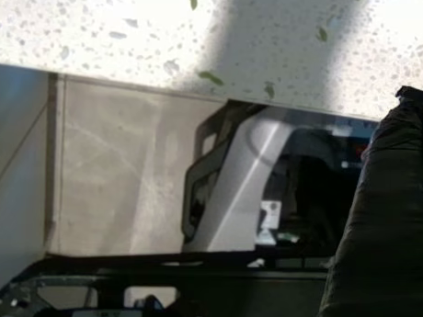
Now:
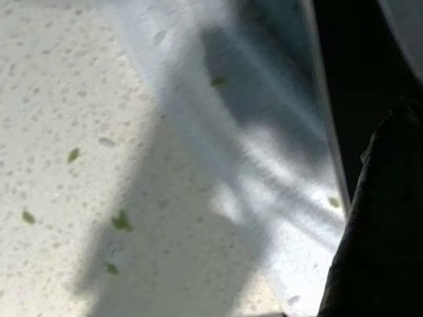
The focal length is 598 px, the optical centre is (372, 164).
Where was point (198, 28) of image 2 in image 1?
out of view
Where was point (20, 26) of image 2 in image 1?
out of view
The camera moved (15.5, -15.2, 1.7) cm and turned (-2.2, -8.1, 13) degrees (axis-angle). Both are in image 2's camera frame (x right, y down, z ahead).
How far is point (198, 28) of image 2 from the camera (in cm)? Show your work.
Same point in image 1: out of view, so can't triangulate
Depth by eye ≈ 29.4 cm
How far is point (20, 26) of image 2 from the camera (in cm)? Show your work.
Same point in image 1: out of view, so can't triangulate
Depth by eye ≈ 28.4 cm
